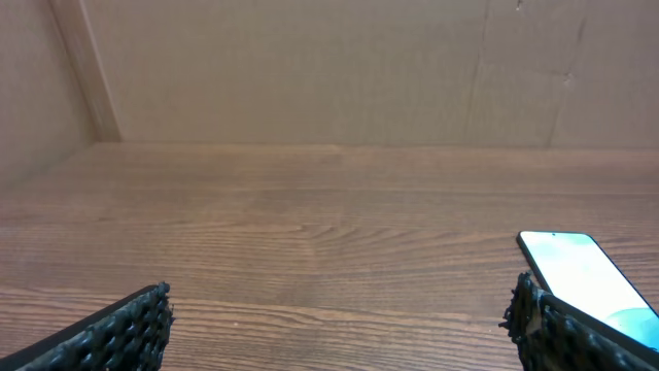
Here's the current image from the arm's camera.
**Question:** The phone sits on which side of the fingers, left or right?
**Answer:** Right.

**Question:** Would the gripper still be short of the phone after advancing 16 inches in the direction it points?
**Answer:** No.

